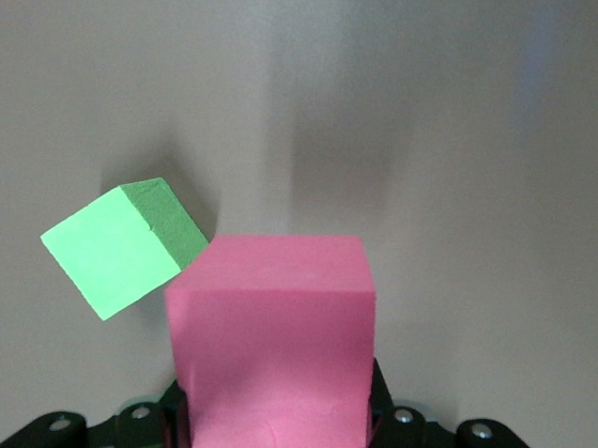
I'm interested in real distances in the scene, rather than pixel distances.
Point 425,106 lies at a distance from point 302,377 of about 21 cm.
Point 228,88 lies at a distance from point 15,369 of about 27 cm.
Point 376,251 lies at a distance from point 257,251 of about 15 cm.
The estimated depth of point 425,106 from the camera is 27 cm.
Point 302,377 sits 12 cm from the camera.
